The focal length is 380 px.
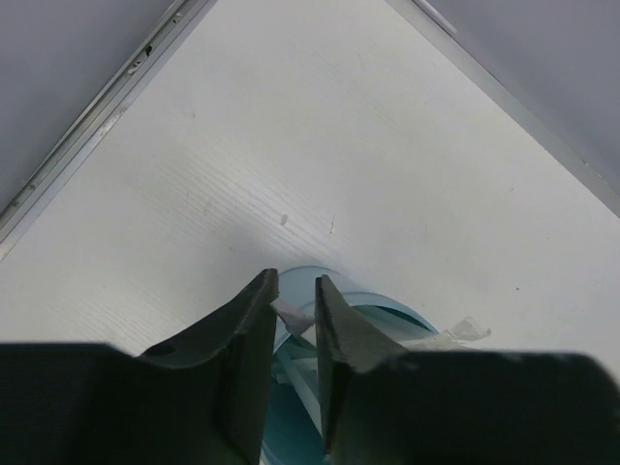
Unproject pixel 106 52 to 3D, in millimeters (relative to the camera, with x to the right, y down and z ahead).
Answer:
(-161, -147, 300)

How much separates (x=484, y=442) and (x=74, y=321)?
13.63 inches

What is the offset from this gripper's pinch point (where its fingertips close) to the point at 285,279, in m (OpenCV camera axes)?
(-0.014, 0.018, 0.167)

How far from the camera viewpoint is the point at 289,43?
0.333 meters

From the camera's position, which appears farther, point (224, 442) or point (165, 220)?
point (165, 220)

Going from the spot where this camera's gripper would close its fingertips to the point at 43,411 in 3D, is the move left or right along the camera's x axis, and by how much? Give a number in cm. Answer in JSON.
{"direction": "left", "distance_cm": 1.6}

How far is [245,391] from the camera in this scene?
74 millimetres

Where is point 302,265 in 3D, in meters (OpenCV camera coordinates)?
(-0.005, 0.025, 0.335)

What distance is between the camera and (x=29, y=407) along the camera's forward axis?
3.0 centimetres

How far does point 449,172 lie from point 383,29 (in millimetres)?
146

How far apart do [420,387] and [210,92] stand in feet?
1.094

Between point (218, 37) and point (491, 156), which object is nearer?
point (218, 37)

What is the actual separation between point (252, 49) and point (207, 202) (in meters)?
0.138

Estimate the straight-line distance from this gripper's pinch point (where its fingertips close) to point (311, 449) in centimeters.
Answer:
10.7

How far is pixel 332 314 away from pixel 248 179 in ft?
0.806

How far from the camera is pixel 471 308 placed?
0.361 meters

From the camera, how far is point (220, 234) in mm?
324

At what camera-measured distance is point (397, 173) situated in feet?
1.145

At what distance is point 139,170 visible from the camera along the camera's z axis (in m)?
0.313

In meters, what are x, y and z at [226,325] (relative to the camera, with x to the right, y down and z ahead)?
(-0.019, 0.021, 0.091)

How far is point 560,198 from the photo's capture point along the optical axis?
37.7 centimetres

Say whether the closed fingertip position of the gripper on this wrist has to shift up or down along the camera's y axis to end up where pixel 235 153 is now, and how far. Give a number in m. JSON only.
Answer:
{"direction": "up", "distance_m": 0.088}

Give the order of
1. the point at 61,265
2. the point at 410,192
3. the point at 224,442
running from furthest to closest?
1. the point at 410,192
2. the point at 61,265
3. the point at 224,442

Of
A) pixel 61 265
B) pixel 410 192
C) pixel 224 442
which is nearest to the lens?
pixel 224 442

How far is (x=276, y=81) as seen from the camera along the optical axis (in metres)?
0.331

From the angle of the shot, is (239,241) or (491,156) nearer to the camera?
(239,241)

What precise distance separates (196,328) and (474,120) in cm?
35.5
